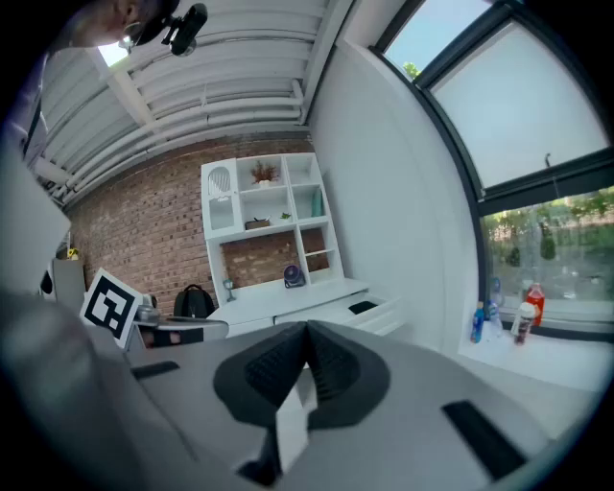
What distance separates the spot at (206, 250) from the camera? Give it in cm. ~119.4 cm
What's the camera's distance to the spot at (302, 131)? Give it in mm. ~1562 mm
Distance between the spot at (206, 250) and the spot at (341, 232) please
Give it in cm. ~125.6 cm
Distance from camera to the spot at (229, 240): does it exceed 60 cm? yes
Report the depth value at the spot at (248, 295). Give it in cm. ~115.7 cm
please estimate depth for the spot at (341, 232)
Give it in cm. ~128.7 cm
